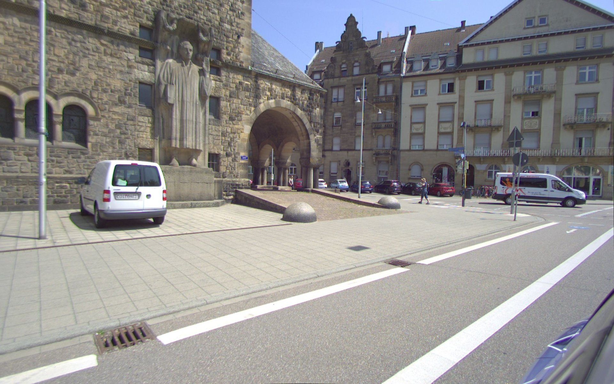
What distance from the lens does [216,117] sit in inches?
624

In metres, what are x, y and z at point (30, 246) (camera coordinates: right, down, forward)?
(-5.53, 1.14, 6.44)

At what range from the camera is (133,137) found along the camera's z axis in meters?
13.2

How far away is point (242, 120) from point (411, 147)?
3244cm

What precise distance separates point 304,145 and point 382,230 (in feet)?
36.9

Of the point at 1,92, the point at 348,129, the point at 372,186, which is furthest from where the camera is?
the point at 348,129

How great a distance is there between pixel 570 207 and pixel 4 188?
30.7 m

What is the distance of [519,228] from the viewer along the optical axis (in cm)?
1125

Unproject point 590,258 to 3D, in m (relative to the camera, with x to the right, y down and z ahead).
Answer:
(6.09, 1.44, 6.72)

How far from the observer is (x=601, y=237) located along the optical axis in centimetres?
953

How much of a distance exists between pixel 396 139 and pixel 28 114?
132ft

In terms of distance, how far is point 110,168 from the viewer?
833cm

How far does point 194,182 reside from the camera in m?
14.4

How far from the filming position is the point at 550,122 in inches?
1453

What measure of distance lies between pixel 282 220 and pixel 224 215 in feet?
7.38

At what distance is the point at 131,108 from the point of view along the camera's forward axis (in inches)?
517

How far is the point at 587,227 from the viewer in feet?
39.3

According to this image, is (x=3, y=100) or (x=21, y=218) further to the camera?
(x=3, y=100)

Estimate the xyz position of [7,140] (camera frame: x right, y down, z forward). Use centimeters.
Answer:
(-1011, -157, 1088)

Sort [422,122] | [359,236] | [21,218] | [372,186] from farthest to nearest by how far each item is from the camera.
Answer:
[422,122] → [372,186] → [21,218] → [359,236]

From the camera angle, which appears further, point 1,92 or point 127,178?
point 1,92

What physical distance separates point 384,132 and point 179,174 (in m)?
35.9

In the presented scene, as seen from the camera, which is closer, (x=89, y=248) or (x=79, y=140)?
(x=89, y=248)
